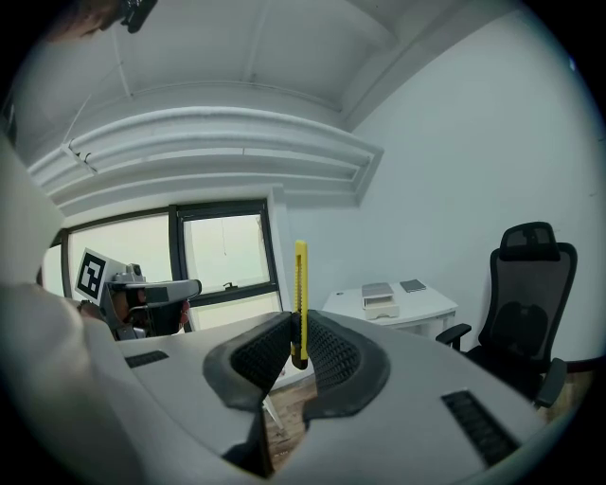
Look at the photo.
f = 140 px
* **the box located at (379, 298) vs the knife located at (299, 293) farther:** The box
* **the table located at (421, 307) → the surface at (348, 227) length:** 1.055 meters
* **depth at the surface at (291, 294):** 1.118 meters
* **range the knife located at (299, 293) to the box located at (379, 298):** 0.898 meters
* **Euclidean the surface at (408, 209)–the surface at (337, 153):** 0.827 meters
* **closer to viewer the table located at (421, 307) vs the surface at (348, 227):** The table located at (421, 307)
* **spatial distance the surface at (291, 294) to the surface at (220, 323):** 0.767 meters
